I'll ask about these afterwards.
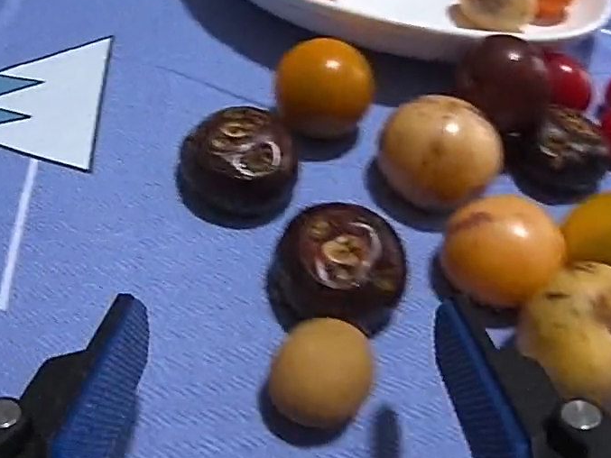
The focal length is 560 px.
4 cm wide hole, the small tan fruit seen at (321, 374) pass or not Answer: yes
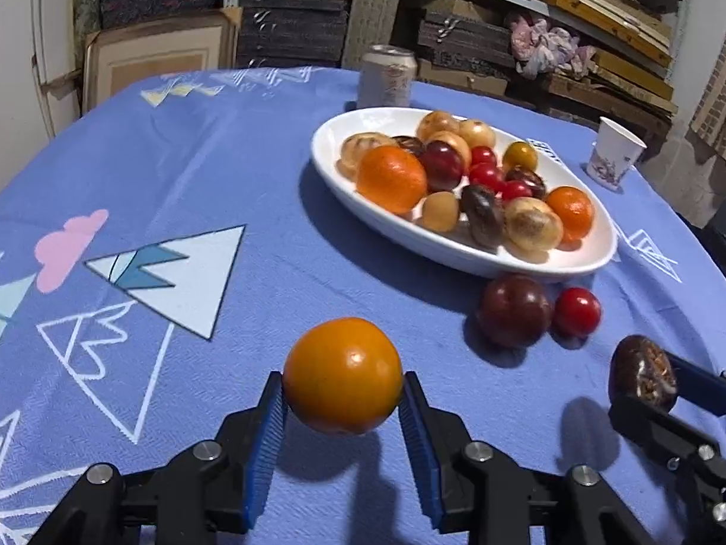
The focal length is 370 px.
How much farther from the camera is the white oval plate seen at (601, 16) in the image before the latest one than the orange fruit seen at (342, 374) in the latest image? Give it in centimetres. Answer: 15.1 cm
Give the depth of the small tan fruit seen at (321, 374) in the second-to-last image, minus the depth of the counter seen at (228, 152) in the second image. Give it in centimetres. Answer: -18.0 cm
